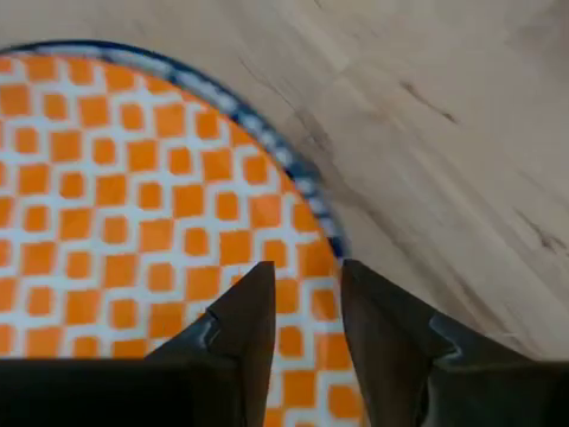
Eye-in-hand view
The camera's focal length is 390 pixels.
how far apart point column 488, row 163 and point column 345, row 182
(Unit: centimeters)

Around 5.1 centimeters.

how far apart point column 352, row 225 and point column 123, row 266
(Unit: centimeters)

Around 8.0 centimeters.

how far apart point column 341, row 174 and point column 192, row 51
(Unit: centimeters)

Around 7.6 centimeters.

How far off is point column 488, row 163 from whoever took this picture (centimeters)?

Around 13.6 centimeters.

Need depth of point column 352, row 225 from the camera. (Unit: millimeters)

Around 140 millimeters.

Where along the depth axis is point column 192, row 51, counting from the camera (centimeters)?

Around 14.9 centimeters.

